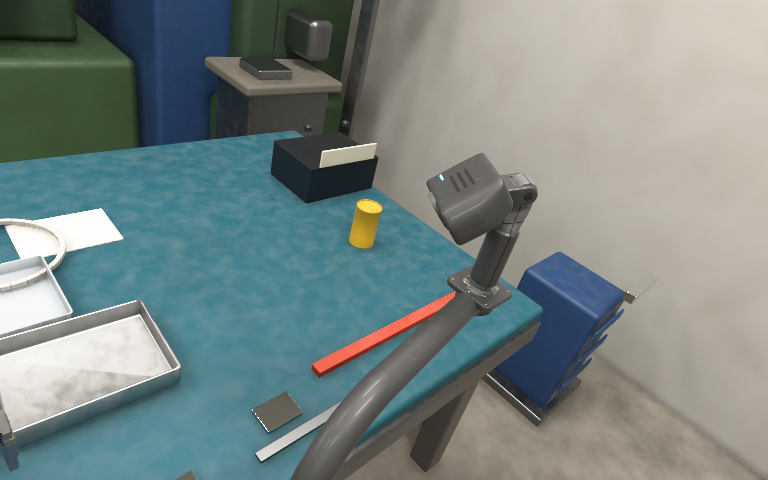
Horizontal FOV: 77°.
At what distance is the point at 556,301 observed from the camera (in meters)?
1.921

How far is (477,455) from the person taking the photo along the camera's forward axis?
1906 millimetres

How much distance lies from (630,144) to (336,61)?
182.2cm

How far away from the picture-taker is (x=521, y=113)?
2535 millimetres

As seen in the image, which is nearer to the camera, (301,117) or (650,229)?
(650,229)

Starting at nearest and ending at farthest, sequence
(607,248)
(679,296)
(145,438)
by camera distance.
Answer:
(145,438) < (679,296) < (607,248)

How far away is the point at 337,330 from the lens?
3.835 ft

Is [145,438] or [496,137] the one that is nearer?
[145,438]

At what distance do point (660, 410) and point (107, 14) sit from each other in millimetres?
3670

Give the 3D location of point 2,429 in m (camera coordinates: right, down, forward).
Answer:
(-0.447, 0.222, 0.569)

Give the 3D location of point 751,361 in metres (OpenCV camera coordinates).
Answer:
(1.560, 0.516, 2.062)

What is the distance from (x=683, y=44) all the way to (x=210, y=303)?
204.1 cm

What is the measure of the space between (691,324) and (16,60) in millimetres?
3388

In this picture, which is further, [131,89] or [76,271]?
[131,89]

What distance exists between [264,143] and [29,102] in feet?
4.684

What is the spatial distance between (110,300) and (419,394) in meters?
0.721

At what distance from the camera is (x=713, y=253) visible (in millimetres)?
2065

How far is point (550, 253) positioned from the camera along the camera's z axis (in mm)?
2613

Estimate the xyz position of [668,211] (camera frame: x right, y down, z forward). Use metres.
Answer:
(1.259, -0.126, 2.150)

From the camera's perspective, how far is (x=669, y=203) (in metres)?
2.139

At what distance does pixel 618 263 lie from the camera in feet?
7.756

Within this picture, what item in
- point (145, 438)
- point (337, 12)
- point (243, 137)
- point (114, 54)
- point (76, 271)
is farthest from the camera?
point (337, 12)

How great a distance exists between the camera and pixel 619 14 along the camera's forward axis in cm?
209.8
